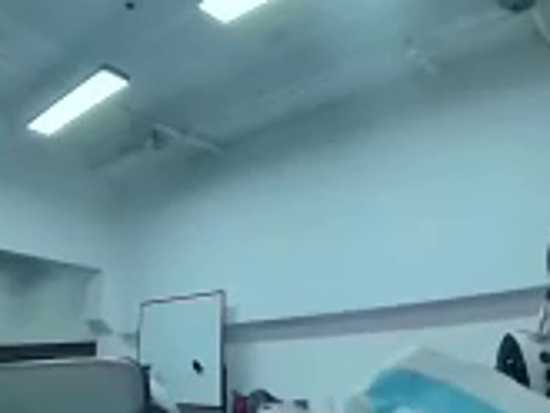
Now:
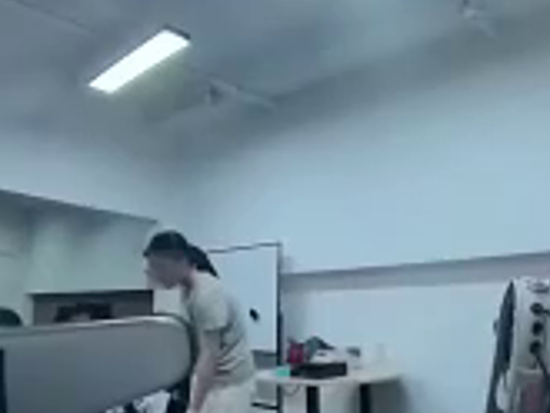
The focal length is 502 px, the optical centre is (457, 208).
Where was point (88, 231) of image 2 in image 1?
[29, 282]
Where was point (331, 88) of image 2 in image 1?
[276, 131]
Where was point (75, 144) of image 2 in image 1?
[14, 190]
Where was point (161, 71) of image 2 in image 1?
[101, 113]
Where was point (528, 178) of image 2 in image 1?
[476, 218]
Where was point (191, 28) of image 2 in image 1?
[131, 68]
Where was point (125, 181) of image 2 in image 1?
[65, 229]
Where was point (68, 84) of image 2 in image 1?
[6, 126]
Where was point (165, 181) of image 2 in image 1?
[106, 230]
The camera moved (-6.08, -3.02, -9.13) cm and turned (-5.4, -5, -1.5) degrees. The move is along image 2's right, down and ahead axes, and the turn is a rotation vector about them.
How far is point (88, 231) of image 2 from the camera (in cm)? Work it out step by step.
Match in image 1: (29, 282)
Lens distortion: too large to triangulate
Estimated depth ≈ 631.0 cm
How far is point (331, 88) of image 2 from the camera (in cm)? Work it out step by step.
Match in image 1: (276, 131)
Lens distortion: too large to triangulate
Estimated depth ≈ 419.8 cm
